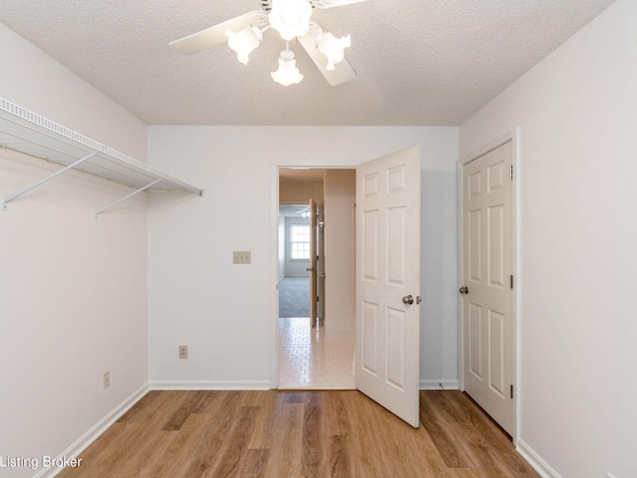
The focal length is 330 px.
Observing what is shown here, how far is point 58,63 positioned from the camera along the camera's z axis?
6.17ft

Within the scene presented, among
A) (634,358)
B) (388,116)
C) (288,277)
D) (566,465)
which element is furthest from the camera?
(288,277)

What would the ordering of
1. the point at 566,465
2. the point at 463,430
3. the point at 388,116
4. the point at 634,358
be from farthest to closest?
the point at 388,116, the point at 463,430, the point at 566,465, the point at 634,358

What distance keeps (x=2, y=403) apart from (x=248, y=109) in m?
2.27

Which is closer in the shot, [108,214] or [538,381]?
[538,381]

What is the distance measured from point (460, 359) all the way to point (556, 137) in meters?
1.96

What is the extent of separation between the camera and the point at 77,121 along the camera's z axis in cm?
203

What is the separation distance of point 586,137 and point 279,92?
5.87 feet

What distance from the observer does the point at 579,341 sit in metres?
1.63

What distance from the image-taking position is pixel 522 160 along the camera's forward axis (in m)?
2.06

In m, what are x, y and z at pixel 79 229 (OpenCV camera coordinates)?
(-1.51, -0.06, 2.07)

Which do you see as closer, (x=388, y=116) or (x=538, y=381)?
(x=538, y=381)

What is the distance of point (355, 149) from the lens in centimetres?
296

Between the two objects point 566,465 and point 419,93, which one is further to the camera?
point 419,93

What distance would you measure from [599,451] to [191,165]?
10.7ft

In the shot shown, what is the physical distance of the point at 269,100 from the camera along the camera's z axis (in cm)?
239

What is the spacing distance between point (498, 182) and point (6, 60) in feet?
9.55

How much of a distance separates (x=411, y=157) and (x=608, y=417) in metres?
1.78

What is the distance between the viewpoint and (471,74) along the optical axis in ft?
6.72

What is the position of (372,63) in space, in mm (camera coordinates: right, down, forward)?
(312, -1019, 1899)

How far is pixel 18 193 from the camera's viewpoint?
61.1 inches

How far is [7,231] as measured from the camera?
158cm

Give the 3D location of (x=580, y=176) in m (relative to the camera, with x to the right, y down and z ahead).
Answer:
(1.30, -0.31, 1.62)
